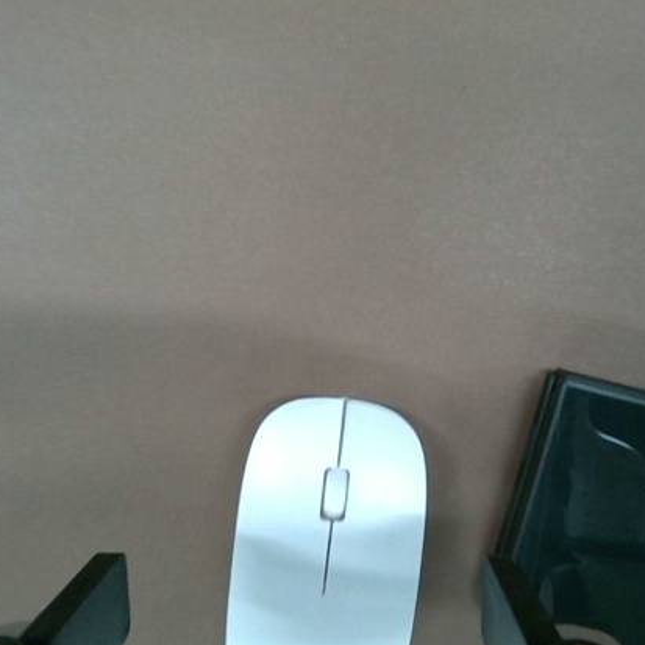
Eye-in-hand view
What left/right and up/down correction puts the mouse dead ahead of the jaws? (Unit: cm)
0.6 centimetres right / 1.5 centimetres up.
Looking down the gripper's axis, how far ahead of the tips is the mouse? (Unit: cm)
1.3 centimetres.
